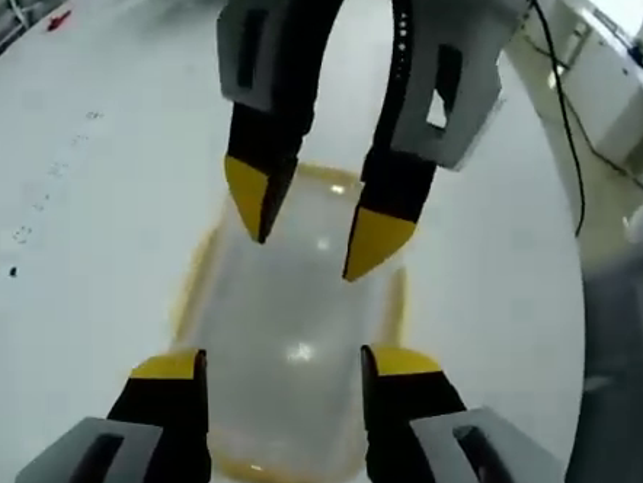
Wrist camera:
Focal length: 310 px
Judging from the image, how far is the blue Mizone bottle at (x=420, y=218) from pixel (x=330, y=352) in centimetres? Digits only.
Not in this picture
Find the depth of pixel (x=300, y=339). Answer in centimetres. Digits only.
21.2
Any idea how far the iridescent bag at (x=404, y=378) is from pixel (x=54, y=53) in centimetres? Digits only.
Not found
